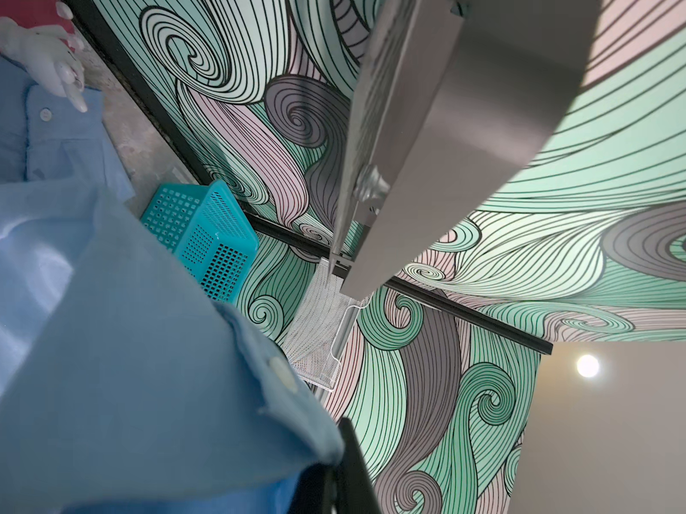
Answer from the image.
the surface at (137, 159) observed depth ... 42.6 centimeters
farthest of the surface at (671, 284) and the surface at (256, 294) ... the surface at (256, 294)
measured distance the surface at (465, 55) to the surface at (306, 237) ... 74.1 centimeters
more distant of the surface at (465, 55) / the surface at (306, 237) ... the surface at (306, 237)
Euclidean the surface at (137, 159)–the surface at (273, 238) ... 42.0 centimeters
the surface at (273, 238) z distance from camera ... 82.1 centimeters
